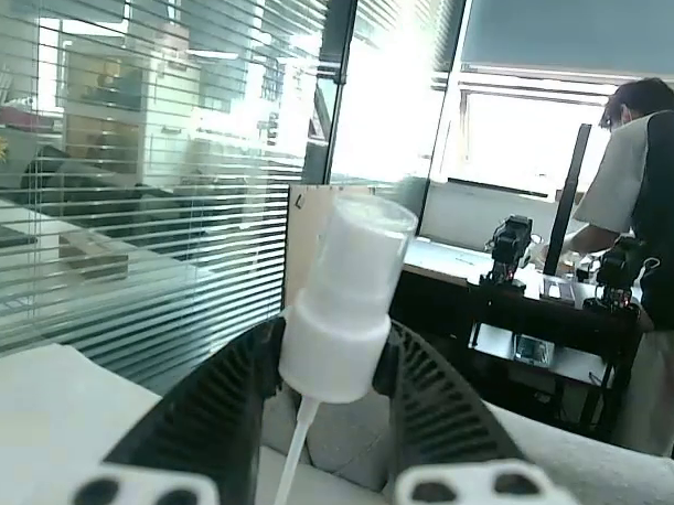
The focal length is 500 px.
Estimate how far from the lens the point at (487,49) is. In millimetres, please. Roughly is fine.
roughly 2430 millimetres
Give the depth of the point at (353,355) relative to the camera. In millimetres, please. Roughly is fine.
roughly 123 millimetres
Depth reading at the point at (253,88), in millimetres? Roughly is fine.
roughly 1157 millimetres
